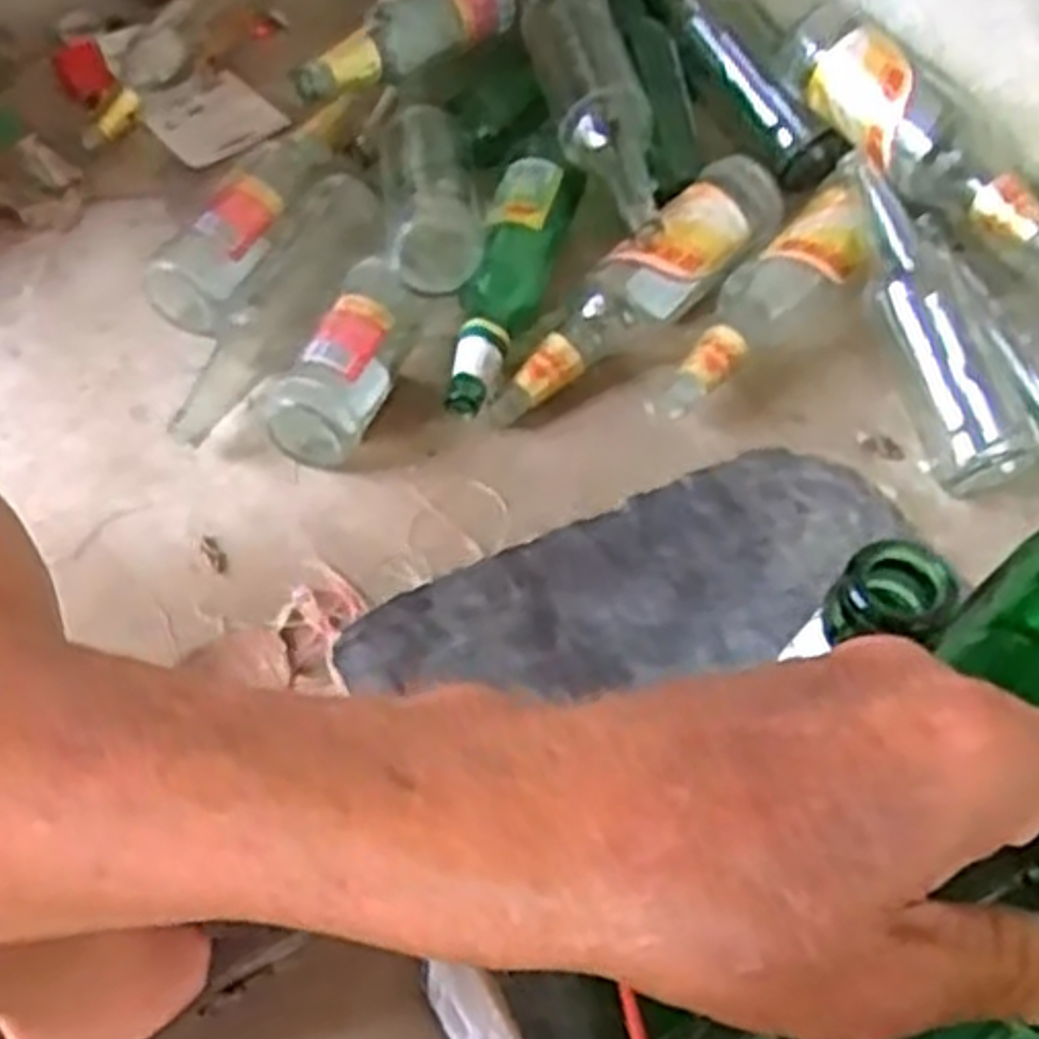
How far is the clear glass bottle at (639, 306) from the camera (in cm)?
96.7
